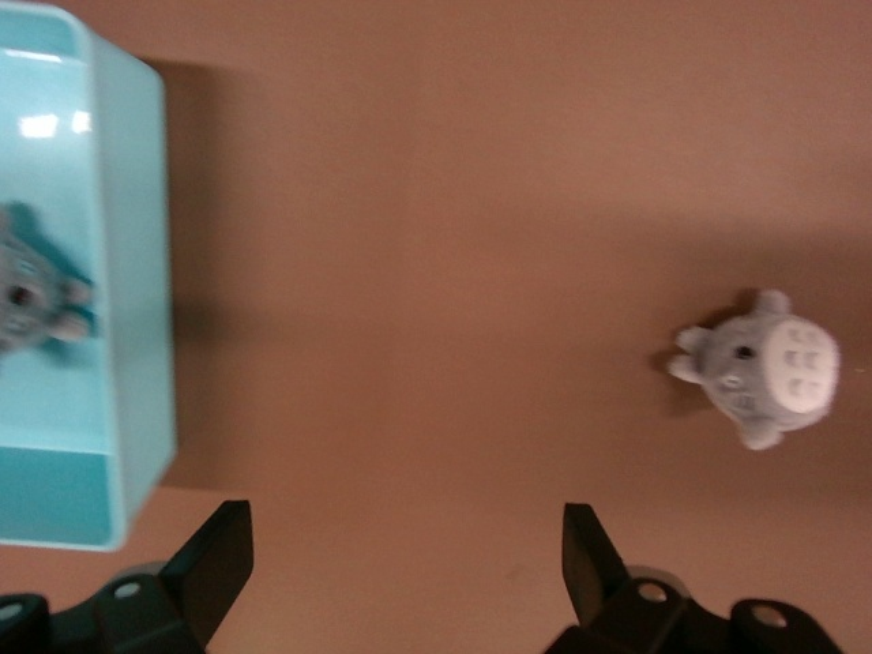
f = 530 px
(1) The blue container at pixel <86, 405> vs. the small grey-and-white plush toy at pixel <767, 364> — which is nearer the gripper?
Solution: the small grey-and-white plush toy
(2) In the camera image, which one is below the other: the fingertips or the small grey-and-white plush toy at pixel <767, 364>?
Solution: the fingertips
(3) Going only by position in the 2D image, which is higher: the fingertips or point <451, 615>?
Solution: the fingertips
